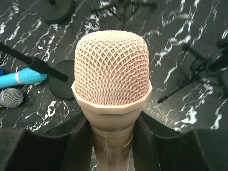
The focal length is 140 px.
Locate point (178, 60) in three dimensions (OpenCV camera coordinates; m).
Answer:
(0.161, -0.066, 0.348)

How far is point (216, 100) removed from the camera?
1.051 feet

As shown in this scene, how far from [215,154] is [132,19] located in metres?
0.41

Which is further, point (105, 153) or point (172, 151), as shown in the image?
point (105, 153)

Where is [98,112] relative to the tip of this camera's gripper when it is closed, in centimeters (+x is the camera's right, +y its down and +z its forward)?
(-0.7, -0.6, -7.1)

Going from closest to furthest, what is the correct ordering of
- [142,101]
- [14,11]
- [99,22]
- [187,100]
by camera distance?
[142,101]
[187,100]
[99,22]
[14,11]

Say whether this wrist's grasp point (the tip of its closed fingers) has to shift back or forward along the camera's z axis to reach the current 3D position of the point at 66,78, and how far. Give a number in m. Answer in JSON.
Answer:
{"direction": "forward", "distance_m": 0.208}

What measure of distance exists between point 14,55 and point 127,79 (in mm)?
209

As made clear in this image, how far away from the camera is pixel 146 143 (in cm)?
7.1

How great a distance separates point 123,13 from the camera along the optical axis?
308mm

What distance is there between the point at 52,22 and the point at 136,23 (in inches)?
9.72

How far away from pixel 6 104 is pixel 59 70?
0.16 m

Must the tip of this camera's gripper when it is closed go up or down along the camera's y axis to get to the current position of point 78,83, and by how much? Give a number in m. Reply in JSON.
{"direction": "up", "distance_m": 0.022}

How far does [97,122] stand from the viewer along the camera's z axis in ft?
0.29

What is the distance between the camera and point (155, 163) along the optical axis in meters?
0.06

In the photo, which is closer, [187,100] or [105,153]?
[105,153]

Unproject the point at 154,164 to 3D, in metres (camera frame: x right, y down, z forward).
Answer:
(0.018, 0.036, 0.064)

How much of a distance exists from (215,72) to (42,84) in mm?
447

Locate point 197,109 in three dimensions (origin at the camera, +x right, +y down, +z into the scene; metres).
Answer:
(0.195, 0.052, 0.323)

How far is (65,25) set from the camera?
411 mm

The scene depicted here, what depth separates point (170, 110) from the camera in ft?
1.09

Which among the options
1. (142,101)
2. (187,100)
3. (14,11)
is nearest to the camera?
(142,101)

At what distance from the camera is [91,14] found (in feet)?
1.33

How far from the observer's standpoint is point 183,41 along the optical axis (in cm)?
35.5

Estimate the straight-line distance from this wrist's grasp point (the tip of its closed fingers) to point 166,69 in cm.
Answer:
24.8

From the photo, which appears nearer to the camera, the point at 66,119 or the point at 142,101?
the point at 142,101

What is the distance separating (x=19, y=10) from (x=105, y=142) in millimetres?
537
